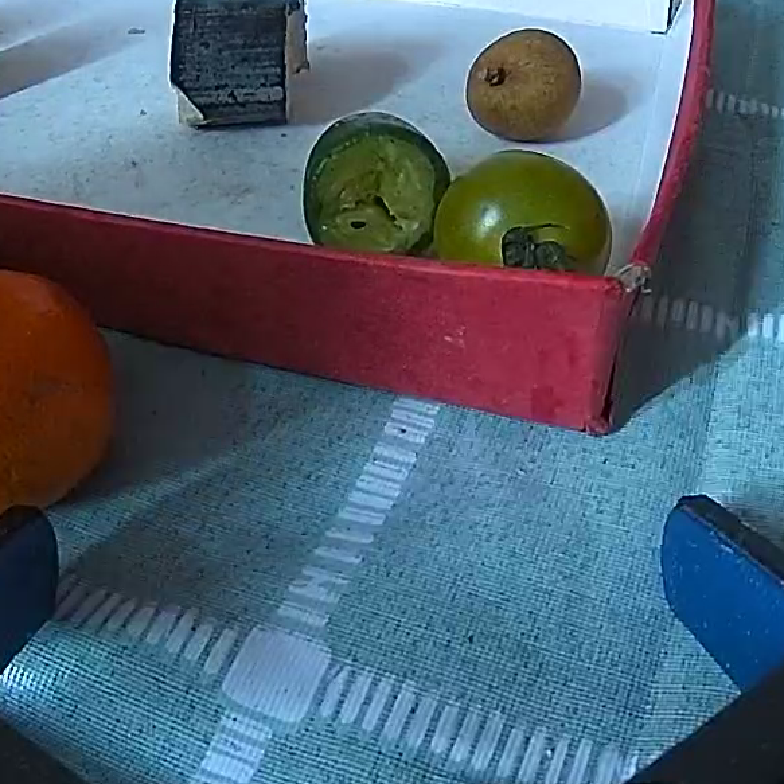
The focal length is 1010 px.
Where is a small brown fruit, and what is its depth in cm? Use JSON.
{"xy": [523, 84], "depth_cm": 24.5}
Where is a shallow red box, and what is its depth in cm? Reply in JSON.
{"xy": [69, 175], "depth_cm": 25.5}
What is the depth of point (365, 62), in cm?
29.8
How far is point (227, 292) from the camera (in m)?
0.182
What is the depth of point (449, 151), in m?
0.258
